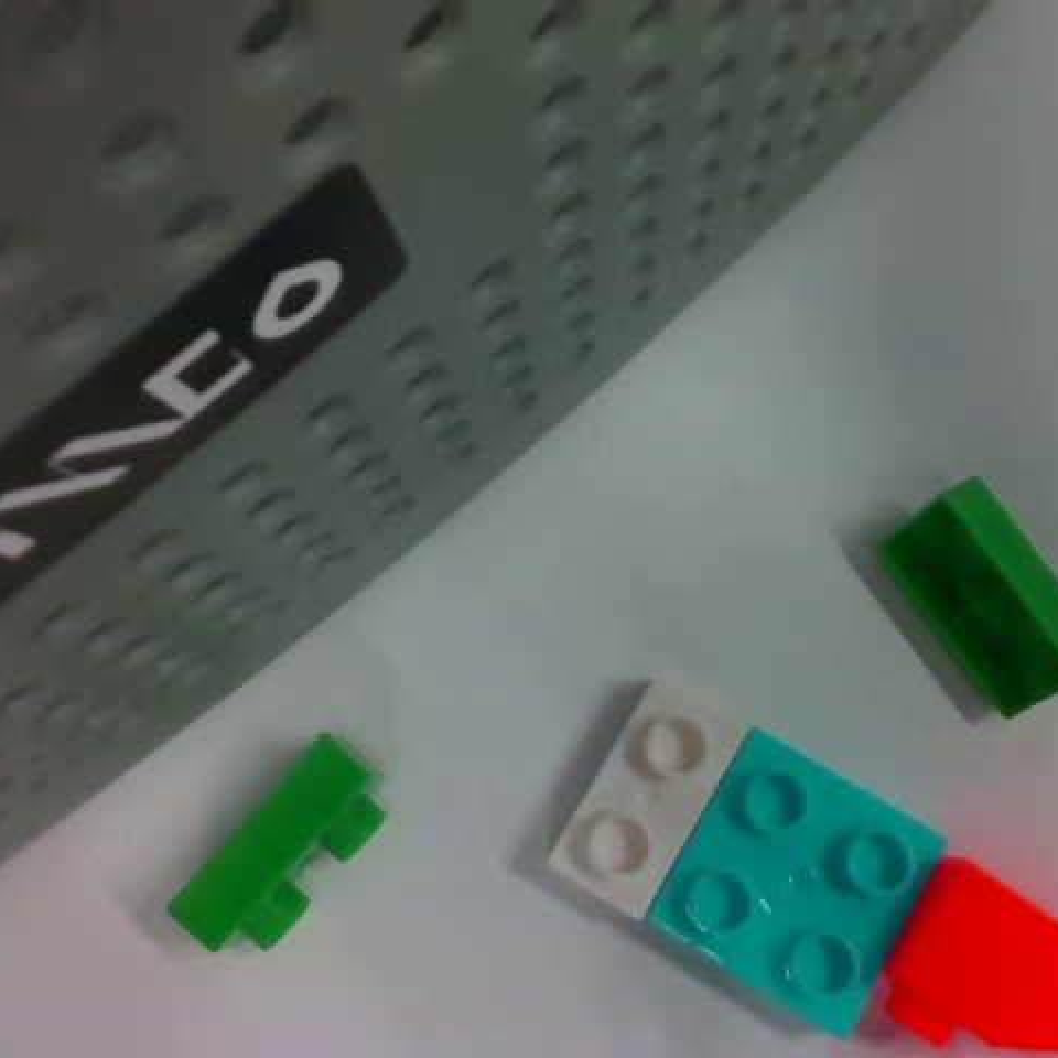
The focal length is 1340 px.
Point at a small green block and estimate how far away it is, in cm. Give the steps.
Location: (981, 585)
Edge pixels: (942, 640), (1044, 562)
Span in the image = √((1044 − 942)² + (640 − 562)²) = 128 px
Physical span ≈ 1.9 cm
Distance from the camera = focal length × physical span ÷ span in the image = 1340 × 1.9 ÷ 128 = 19.9 cm
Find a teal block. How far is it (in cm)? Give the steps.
Location: (801, 871)
Edge pixels: (697, 826), (896, 937)
Span in the image = √((896 − 697)² + (937 − 826)²) = 228 px
Physical span ≈ 3.1 cm
Distance from the camera = focal length × physical span ÷ span in the image = 1340 × 3.1 ÷ 228 = 18.2 cm
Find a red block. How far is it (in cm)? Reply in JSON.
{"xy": [981, 964], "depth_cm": 18.1}
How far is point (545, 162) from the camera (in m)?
0.125
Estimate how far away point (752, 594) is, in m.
0.201
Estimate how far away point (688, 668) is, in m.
0.199
